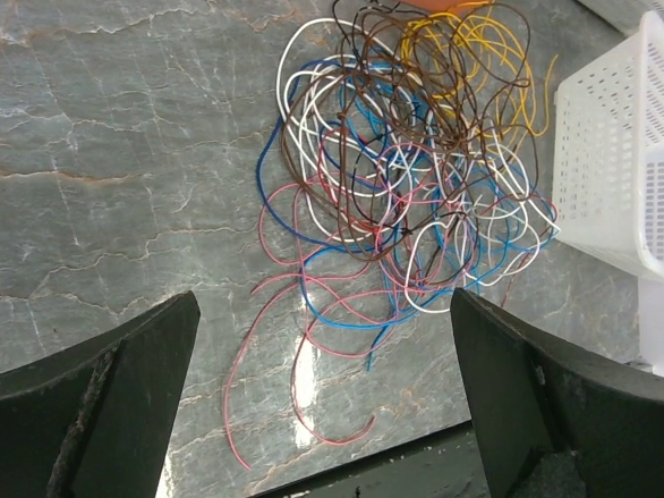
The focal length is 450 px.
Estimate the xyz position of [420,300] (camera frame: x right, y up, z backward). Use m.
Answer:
(0.073, -0.042, -0.364)

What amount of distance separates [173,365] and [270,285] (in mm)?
151

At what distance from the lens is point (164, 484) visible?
0.233 meters

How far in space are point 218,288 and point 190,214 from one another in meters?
0.045

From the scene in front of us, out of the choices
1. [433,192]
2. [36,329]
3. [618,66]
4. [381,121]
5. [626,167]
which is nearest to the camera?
[36,329]

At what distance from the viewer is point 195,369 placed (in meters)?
0.245

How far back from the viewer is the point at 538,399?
0.088 metres

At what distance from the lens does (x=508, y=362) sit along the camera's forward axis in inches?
4.06

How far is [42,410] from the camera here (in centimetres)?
6.9

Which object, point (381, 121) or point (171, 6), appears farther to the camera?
point (381, 121)

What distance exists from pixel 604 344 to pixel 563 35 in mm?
408

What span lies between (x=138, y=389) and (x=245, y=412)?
0.567 feet

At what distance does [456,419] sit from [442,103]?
27.7cm

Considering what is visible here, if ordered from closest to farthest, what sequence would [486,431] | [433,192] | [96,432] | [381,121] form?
[96,432], [486,431], [381,121], [433,192]

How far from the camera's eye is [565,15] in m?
0.559

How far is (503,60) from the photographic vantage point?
45.8 centimetres

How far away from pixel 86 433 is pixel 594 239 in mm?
489

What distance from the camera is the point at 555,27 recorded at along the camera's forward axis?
0.542 meters

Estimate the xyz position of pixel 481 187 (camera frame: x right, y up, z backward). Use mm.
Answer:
(143, 59, -426)

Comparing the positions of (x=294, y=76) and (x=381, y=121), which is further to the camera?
(x=381, y=121)

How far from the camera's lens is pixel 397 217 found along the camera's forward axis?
340 mm

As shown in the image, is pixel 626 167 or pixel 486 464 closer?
pixel 486 464

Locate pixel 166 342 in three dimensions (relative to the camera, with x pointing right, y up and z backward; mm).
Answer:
(-45, -25, -121)
